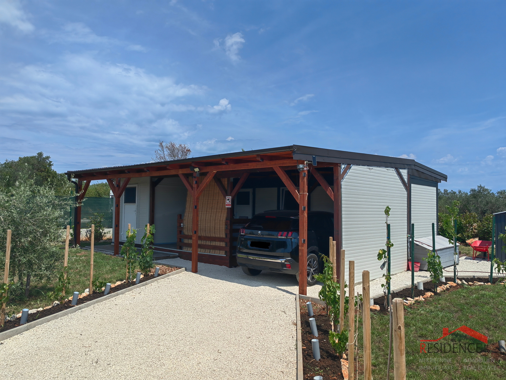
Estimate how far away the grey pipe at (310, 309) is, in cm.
613.9
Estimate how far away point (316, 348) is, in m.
4.311
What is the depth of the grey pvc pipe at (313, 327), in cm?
517.7
